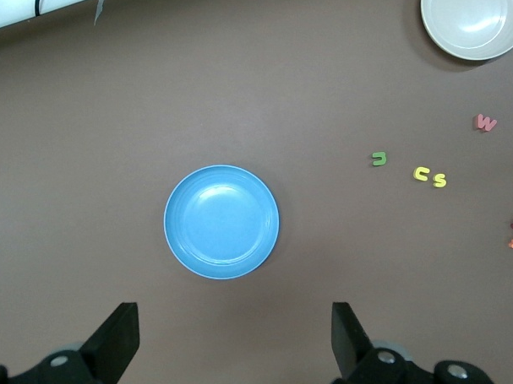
the blue plate at [222, 223] forward offset from the gripper tips along the gripper's axis (inches) = 16.3
the blue plate at [222, 223] L/R of the fingertips = left
